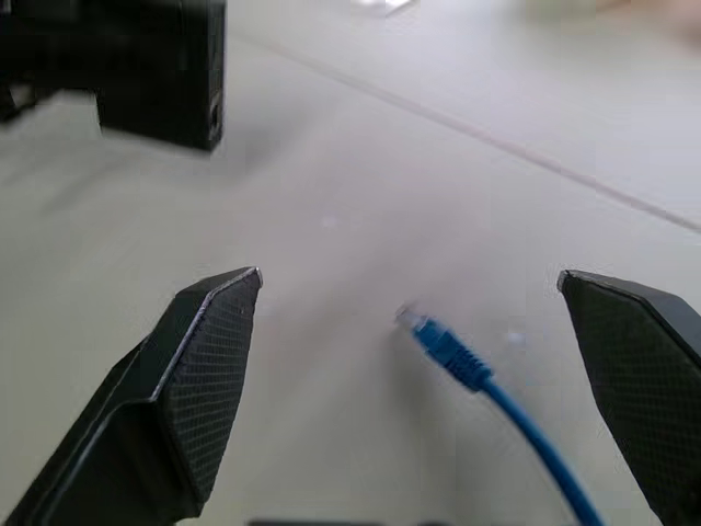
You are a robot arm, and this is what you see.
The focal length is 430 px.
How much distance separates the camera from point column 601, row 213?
7.9 in
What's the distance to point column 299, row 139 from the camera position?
9.4 in
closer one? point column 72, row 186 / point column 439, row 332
point column 439, row 332
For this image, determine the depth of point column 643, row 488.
2.7 in
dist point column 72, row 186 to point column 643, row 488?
9.5 in
